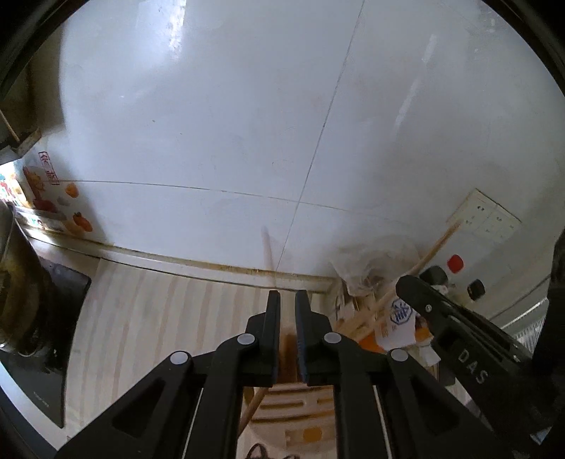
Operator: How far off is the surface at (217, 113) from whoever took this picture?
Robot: Looks like 7.2 in.
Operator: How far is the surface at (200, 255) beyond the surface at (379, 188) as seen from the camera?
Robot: About 5.0 in.
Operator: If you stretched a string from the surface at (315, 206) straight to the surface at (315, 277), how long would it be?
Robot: The distance is about 7.3 in.
